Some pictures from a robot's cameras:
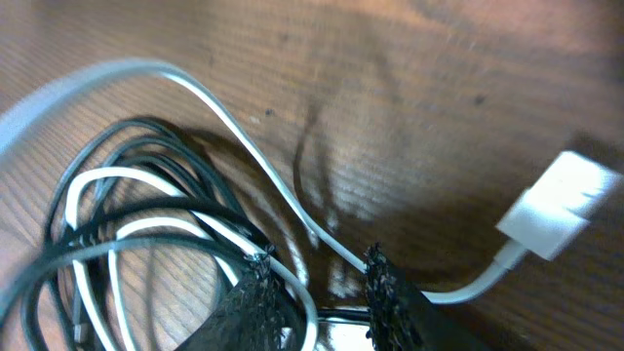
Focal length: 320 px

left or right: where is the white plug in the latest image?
right

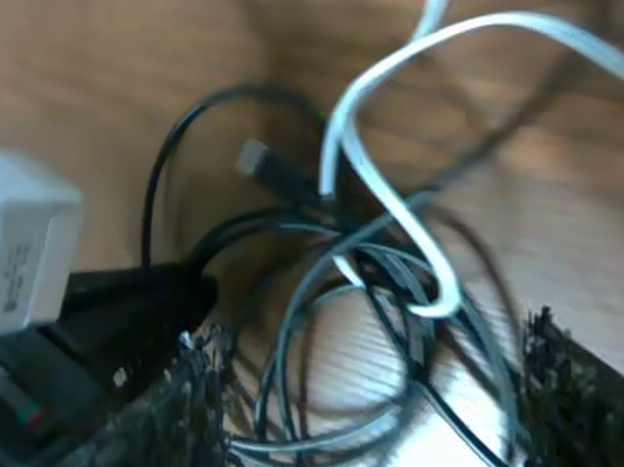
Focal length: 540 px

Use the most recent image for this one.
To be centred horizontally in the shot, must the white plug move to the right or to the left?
right

